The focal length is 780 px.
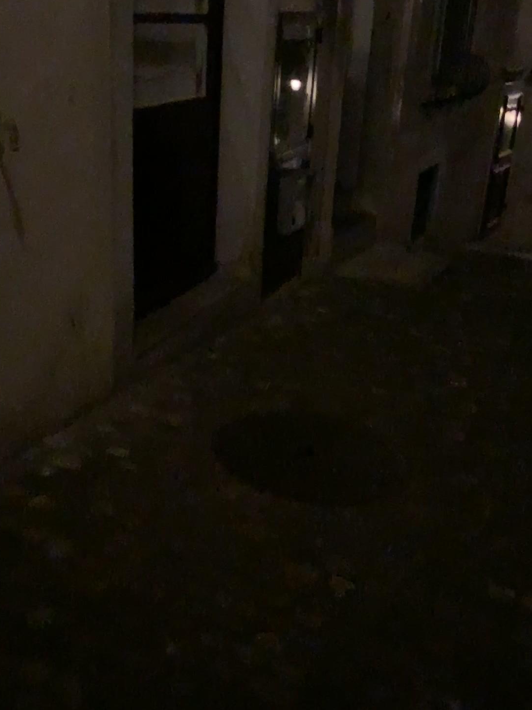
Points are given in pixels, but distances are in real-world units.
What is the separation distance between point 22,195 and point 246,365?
1.48m

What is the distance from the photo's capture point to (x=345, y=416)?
10.3 ft

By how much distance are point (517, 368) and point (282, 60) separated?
2.04 meters

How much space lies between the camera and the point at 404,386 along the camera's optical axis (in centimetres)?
352

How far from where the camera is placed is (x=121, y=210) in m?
2.84

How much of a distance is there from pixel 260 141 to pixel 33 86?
1.74 m

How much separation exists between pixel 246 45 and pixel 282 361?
1.51 m

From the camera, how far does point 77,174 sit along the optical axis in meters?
2.53

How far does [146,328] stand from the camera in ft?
11.4

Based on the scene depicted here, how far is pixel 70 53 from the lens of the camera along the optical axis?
2352 mm

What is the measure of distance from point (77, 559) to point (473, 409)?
1.92m

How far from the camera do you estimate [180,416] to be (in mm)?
2943

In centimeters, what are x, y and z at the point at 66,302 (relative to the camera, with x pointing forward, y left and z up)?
(263, 67, 18)

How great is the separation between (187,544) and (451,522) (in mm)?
843

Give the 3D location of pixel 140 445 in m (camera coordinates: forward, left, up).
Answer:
(2.69, 0.43, -0.31)

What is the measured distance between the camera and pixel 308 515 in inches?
94.5

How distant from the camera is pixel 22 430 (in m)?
2.55

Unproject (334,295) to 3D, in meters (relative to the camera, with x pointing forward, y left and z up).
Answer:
(4.82, -0.43, 0.37)

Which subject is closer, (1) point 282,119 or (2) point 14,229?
(2) point 14,229
